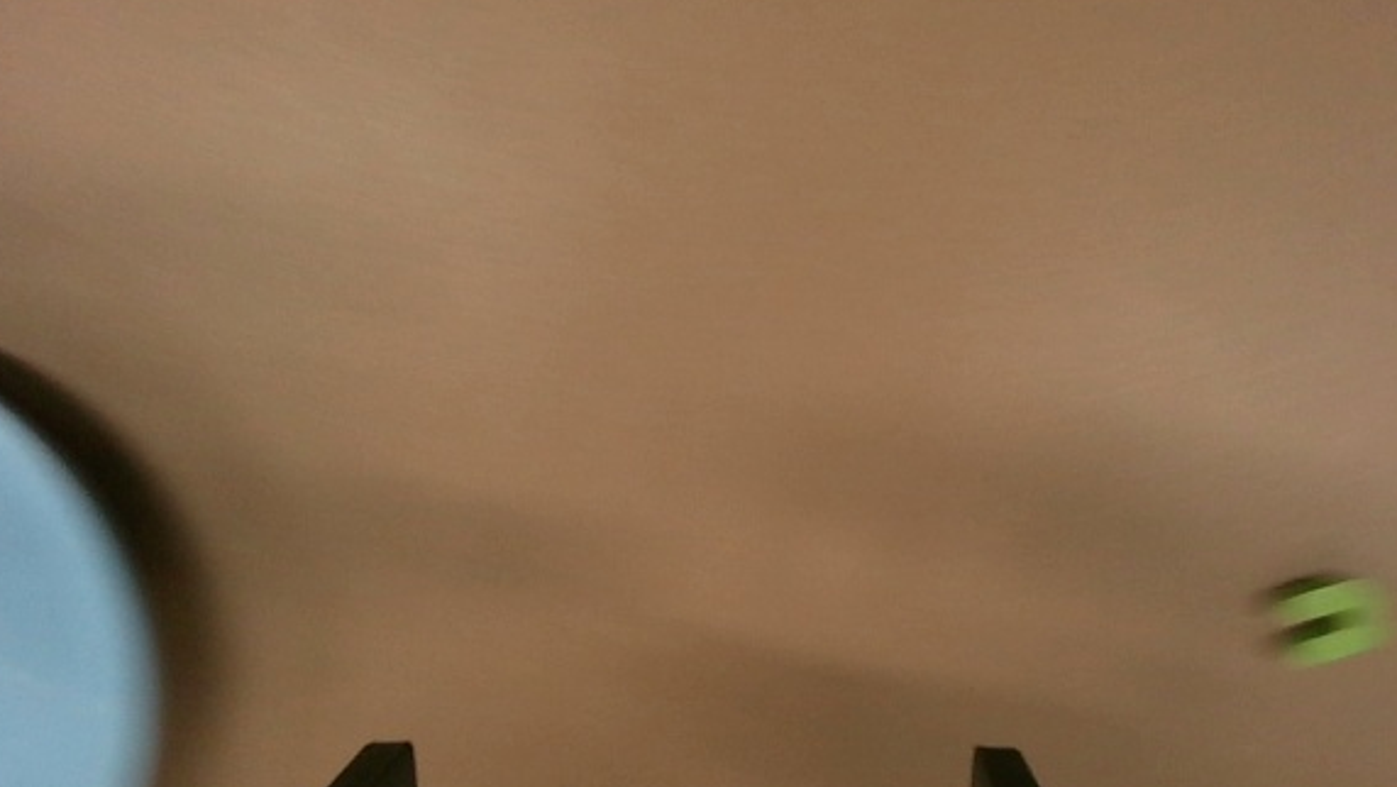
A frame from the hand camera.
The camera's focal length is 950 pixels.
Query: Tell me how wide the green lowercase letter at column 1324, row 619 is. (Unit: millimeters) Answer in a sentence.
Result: The green lowercase letter at column 1324, row 619 is roughly 32 millimeters across.
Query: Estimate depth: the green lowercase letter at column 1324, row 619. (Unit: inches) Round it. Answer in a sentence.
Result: In camera coordinates, the green lowercase letter at column 1324, row 619 has a depth of 11 inches.
